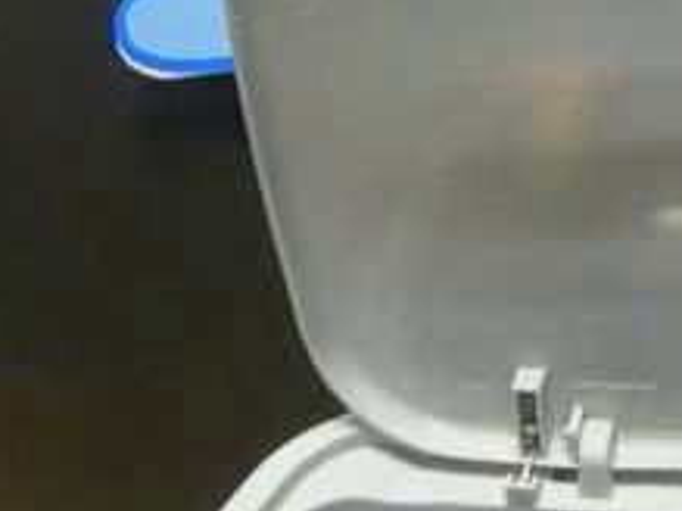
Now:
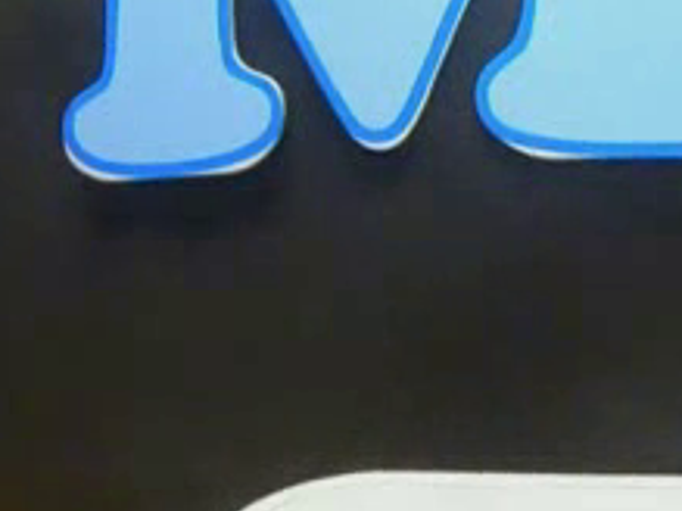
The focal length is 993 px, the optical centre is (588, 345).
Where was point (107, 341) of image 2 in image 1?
[174, 255]
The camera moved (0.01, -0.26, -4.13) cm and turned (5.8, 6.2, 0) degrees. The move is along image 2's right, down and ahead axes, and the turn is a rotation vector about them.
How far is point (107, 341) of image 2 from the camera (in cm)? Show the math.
Match in image 1: (174, 255)
Lens distortion: too large to triangulate
Estimated depth ≈ 46.1 cm
